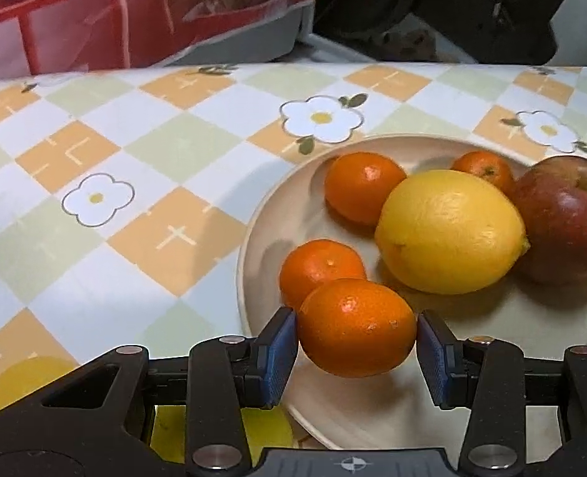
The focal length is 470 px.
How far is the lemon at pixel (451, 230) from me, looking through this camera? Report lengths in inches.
around 7.0 in
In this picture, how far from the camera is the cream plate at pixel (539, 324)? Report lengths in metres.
around 0.203 m
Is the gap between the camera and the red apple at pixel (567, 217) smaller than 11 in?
yes
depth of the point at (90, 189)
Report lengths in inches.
around 10.0 in
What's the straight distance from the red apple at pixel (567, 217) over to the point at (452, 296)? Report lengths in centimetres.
around 6.6 cm
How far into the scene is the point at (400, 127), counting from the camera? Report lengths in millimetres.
around 310 mm
